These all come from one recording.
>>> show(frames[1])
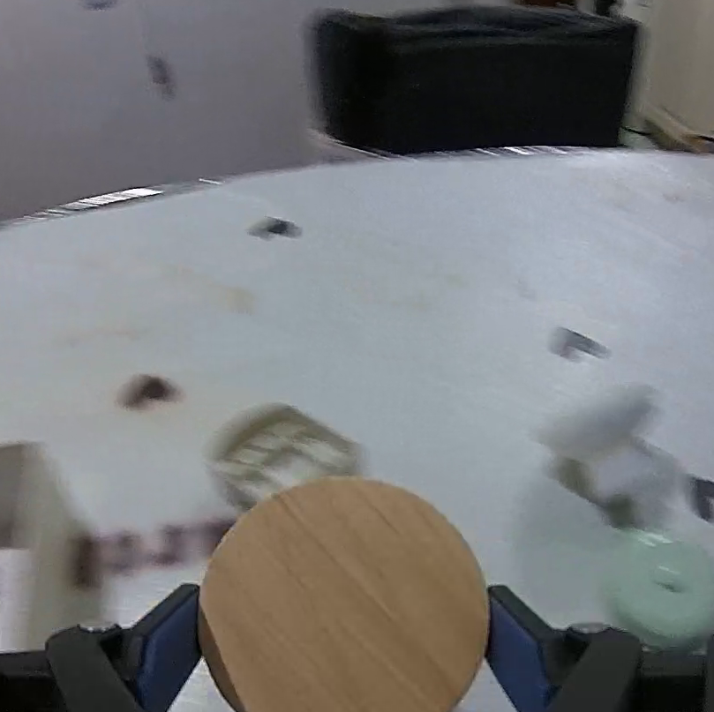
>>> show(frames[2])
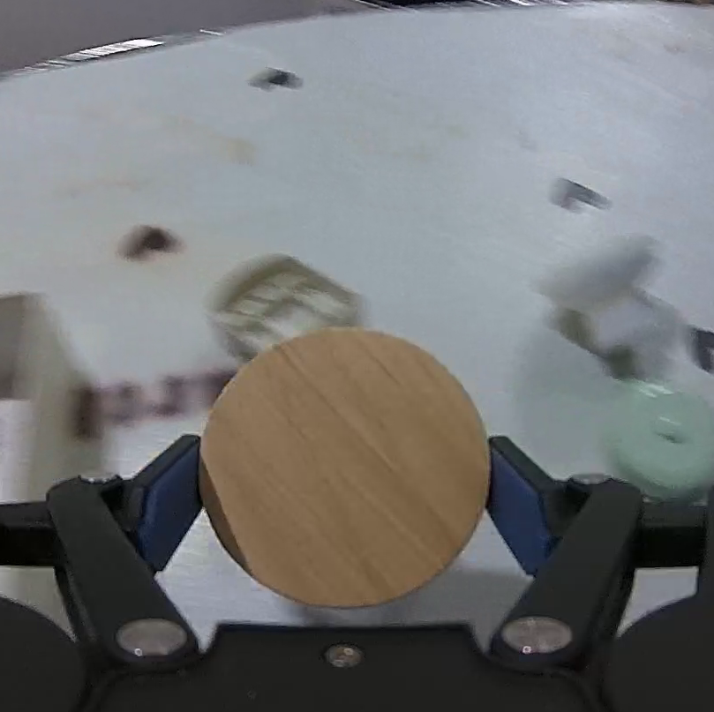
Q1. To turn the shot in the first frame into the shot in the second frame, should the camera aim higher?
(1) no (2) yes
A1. 1

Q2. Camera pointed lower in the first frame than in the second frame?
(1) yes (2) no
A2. 2

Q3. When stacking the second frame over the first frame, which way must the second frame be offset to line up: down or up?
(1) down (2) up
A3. 1

